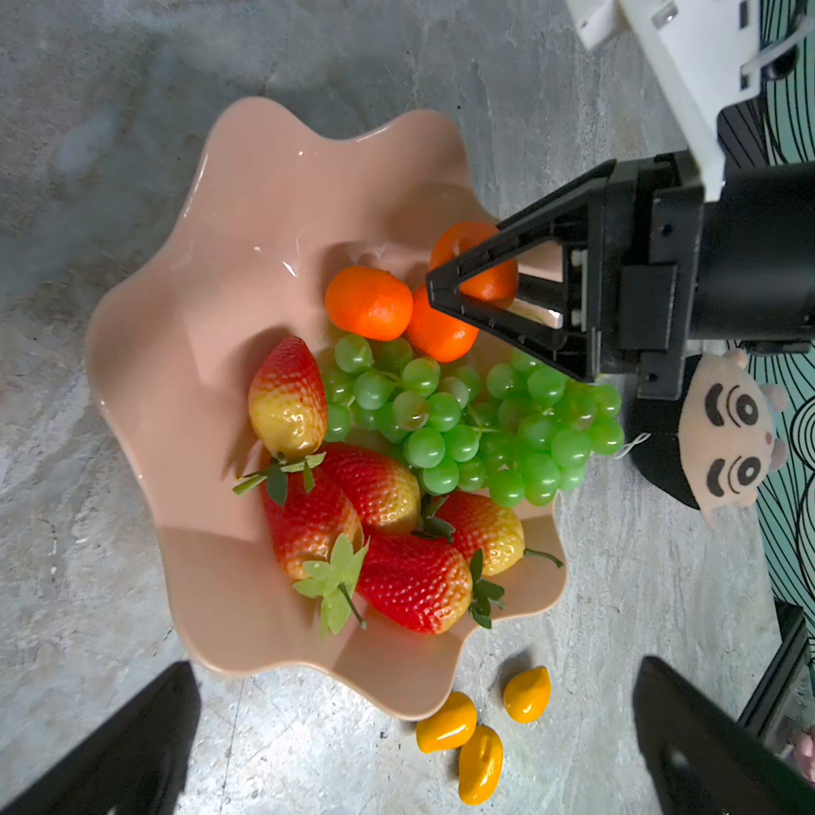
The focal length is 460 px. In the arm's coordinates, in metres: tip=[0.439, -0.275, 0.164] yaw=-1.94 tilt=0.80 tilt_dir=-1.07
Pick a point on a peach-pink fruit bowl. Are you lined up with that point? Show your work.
Peach-pink fruit bowl: pixel (228, 282)
Spot straight below the gripper: (267, 575)
Gap right in the picture ≈ -0.019 m
Gap up in the picture ≈ 0.115 m
Picture right, in the arm's axes = (cos(yaw), sin(yaw)) = (cos(-1.94), sin(-1.94)) = (-0.361, -0.933)
Picture up, in the arm's axes = (-sin(yaw), cos(yaw)) = (0.933, -0.361)
Move = gap right × picture right + gap up × picture up = -0.019 × (-0.361, -0.933) + 0.115 × (0.933, -0.361) = (0.114, -0.024) m
Goal = tip + move = (0.439, -0.275) + (0.114, -0.024) = (0.553, -0.299) m
Distance to move = √(0.114² + (-0.024)²) = 0.116 m
Lined up (within 0.02 m)? 0.116 ≥ 0.02, so no
